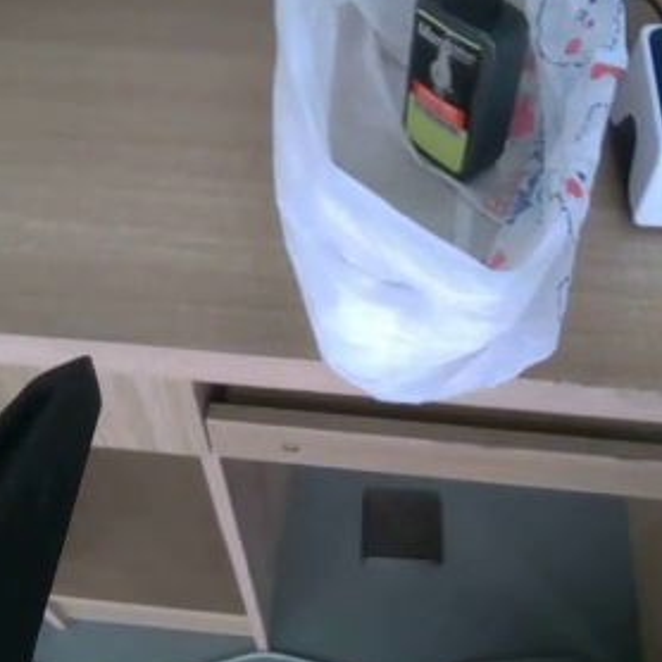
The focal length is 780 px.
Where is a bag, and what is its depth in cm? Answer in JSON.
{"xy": [408, 291], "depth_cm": 33.3}
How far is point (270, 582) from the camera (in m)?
0.983
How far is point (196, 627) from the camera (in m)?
1.026
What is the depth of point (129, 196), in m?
0.484
